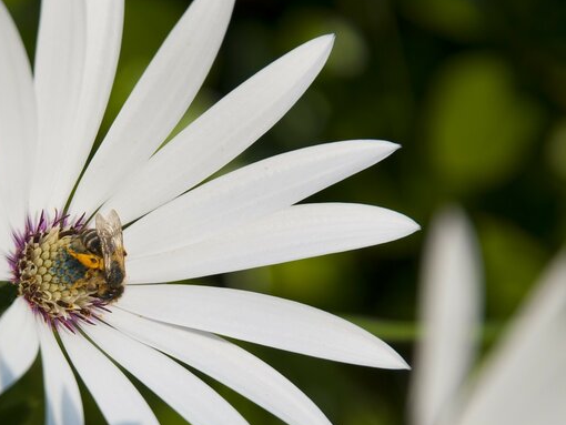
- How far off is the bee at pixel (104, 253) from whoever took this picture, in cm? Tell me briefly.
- Looks like 16.7 cm.
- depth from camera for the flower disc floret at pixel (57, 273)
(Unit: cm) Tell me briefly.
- About 17.2 cm.
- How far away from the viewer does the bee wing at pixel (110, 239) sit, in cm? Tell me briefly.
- About 16.7 cm from the camera.
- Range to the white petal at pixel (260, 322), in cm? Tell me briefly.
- Depth: 15.9 cm.
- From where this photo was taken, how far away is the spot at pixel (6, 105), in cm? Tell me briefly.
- 14.6 cm from the camera.
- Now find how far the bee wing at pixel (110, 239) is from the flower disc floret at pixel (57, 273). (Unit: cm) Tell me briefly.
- approx 0.9 cm
